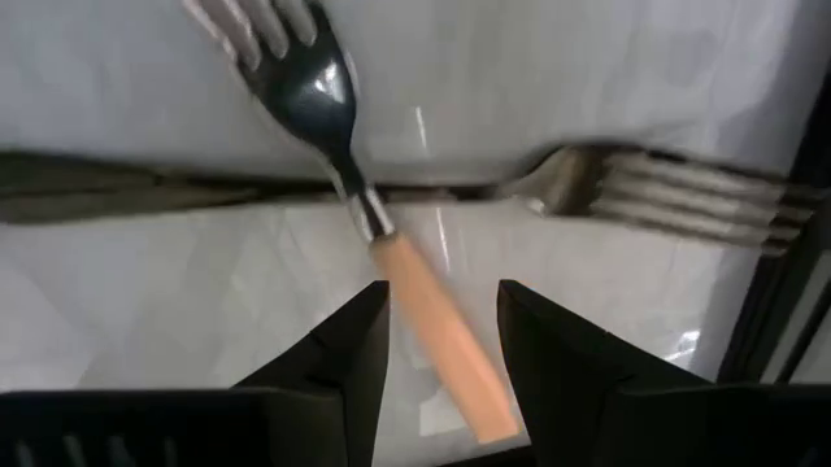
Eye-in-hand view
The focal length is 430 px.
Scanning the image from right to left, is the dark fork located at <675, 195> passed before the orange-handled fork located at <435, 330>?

yes

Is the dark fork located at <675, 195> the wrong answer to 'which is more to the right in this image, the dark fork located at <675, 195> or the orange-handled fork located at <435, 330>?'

no

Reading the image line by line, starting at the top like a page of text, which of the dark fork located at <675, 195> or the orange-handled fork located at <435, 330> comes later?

the orange-handled fork

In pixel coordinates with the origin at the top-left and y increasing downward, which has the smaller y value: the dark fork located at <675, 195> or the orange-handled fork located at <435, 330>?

the dark fork

